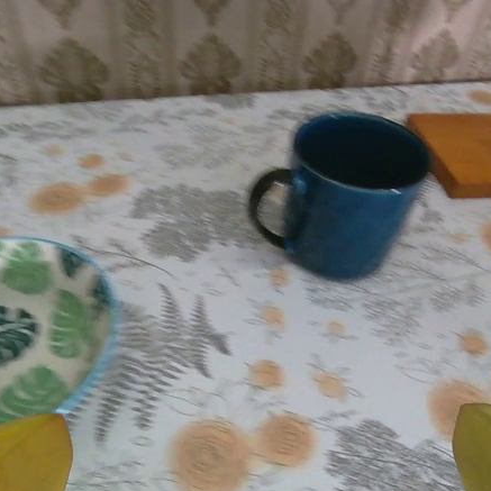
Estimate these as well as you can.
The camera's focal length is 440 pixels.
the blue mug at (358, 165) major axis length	114 mm.
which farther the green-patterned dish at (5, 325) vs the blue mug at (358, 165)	The blue mug.
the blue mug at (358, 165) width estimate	81 mm.
